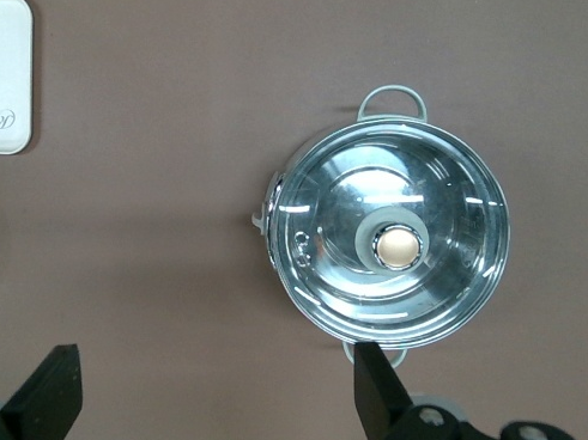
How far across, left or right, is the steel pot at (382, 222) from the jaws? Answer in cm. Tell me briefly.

For the steel pot at (382, 222): 14.1 centimeters to the right.

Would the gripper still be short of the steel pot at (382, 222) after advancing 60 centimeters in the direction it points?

no

